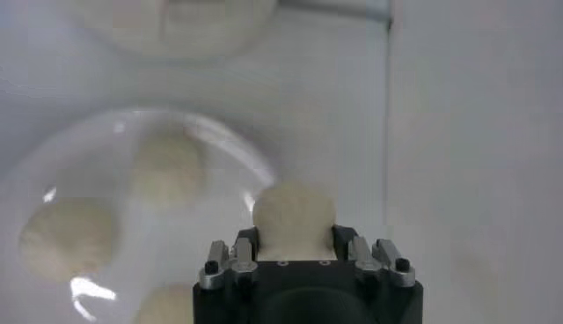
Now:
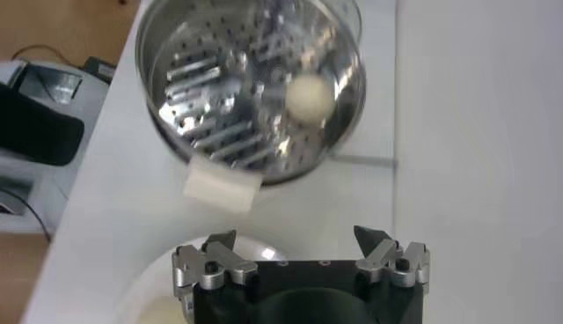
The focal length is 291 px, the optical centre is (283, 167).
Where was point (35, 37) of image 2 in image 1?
out of view
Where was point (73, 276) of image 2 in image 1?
out of view
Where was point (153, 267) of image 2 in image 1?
[37, 157]
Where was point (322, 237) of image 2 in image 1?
[295, 116]
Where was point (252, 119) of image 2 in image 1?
out of view
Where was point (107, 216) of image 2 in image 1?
out of view
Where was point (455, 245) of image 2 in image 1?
[478, 102]
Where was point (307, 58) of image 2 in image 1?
out of view
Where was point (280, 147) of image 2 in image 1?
out of view
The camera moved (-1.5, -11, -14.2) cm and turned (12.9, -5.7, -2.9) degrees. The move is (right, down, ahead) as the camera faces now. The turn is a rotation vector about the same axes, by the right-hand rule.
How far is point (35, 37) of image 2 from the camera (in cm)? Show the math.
In image 1: out of view, so can't triangulate
Estimated depth ≈ 125.1 cm
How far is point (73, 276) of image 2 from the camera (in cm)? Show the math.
In image 1: out of view, so can't triangulate
Estimated depth ≈ 43.7 cm
